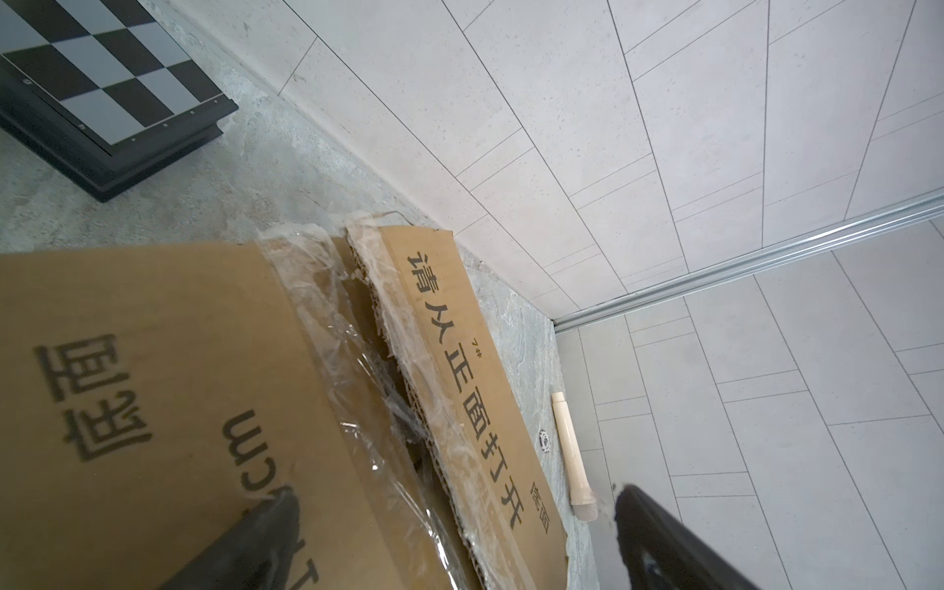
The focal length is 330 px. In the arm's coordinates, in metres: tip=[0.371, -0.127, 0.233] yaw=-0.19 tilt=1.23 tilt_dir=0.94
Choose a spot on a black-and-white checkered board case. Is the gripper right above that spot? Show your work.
Black-and-white checkered board case: at (90, 56)
Going straight down, the gripper lands at: (373, 512)
Offset right in the image ≈ -0.158 m
Offset up in the image ≈ 0.248 m
Image right, in the arm's axes = (cos(yaw), sin(yaw)) = (cos(-0.19), sin(-0.19)) = (0.982, -0.189)
Image up, in the arm's axes = (-sin(yaw), cos(yaw)) = (0.189, 0.982)
Move = offset right · image right + offset up · image up = -0.158 · (0.982, -0.189) + 0.248 · (0.189, 0.982) = (-0.108, 0.273) m
Goal = tip + move = (0.371, -0.127) + (-0.108, 0.273) = (0.263, 0.146) m
Length of the move = √((-0.108)² + 0.273²) = 0.294 m
Lined up (within 0.02 m)? 0.294 ≥ 0.02, so no
